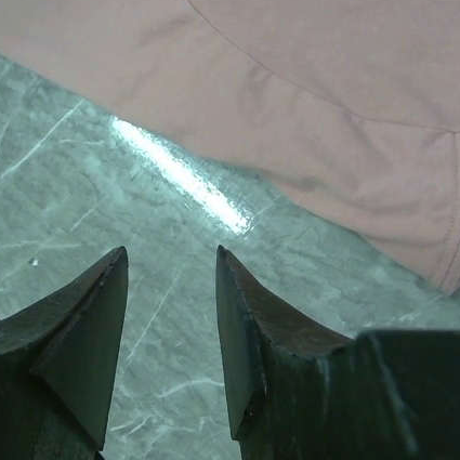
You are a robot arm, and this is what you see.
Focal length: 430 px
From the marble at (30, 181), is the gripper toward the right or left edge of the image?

right

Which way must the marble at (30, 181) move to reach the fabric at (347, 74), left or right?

right

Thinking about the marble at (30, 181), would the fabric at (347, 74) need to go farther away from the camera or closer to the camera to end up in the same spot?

farther

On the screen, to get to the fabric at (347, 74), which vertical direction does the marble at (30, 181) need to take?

up

